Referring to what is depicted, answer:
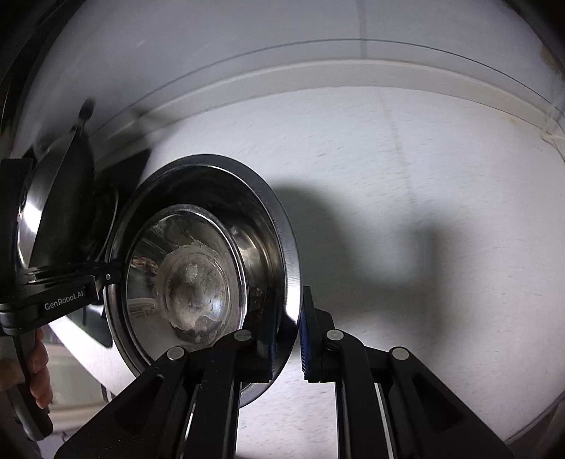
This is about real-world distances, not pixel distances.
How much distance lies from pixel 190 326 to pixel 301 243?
133 millimetres

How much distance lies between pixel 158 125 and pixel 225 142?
20.6cm

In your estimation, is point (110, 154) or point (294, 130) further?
point (110, 154)

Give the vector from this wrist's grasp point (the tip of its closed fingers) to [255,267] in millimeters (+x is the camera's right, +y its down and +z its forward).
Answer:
(-21, -15, 19)

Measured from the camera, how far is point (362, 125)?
247mm

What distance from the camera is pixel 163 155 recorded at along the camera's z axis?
324mm

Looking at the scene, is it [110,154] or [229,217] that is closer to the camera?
[229,217]

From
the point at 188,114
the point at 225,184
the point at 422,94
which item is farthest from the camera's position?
the point at 188,114

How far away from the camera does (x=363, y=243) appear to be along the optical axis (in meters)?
0.206

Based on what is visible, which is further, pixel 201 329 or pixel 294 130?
pixel 294 130

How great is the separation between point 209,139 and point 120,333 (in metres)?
0.293

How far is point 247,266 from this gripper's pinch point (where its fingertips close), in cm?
3.7

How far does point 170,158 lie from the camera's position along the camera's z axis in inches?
12.46

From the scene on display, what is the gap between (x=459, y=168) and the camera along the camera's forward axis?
0.199m

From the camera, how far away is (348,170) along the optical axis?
0.232 m

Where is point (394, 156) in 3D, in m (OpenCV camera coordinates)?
(0.133, -0.097, 0.224)

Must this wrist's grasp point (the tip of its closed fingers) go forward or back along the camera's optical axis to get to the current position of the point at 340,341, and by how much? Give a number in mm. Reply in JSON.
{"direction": "back", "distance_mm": 57}

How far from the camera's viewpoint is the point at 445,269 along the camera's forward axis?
6.95 inches

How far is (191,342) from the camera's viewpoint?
0.151 meters

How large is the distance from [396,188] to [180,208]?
0.216m

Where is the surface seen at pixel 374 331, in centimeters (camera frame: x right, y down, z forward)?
(8.6, 9.0, 17.9)

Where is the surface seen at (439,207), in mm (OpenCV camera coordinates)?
(173, -33, 195)

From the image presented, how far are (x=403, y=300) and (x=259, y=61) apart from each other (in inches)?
14.39

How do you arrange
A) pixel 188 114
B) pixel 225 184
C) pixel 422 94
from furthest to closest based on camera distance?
pixel 188 114, pixel 422 94, pixel 225 184

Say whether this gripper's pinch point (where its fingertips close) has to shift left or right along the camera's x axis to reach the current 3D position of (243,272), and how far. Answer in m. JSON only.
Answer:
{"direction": "left", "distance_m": 0.030}

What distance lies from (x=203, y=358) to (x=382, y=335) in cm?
16.9

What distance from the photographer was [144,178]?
31.8 cm
